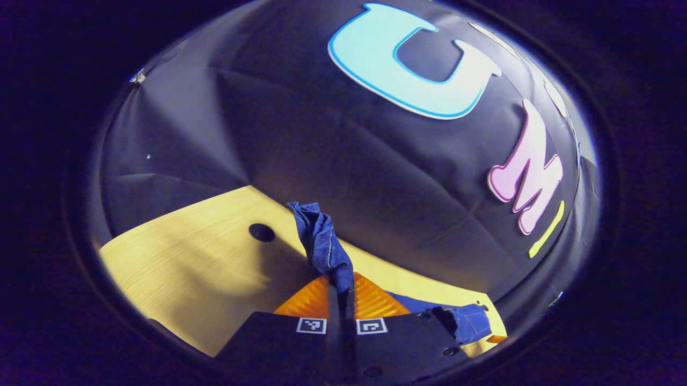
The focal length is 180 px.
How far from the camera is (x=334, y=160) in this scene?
321 mm

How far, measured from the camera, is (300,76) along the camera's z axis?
237 millimetres

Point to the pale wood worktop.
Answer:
(188,268)

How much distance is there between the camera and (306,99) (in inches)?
10.37

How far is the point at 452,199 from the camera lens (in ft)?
0.979

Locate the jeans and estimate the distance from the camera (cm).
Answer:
(322, 241), 13.0 cm

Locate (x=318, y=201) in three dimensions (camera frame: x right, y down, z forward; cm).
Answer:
(-5.9, 1.4, 39.6)

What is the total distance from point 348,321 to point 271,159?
379 millimetres

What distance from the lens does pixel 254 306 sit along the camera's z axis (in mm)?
172

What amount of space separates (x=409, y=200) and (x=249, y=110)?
408 mm

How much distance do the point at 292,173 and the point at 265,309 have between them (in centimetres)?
31.0

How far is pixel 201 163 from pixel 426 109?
0.526 m

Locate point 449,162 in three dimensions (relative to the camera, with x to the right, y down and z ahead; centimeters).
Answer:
(19.3, -7.0, 26.4)

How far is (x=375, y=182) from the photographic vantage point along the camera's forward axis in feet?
1.060

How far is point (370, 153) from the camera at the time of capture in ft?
0.966

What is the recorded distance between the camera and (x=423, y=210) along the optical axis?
0.327 metres

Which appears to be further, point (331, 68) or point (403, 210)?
point (403, 210)

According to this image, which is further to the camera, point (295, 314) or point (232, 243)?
point (232, 243)

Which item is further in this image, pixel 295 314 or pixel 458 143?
pixel 458 143
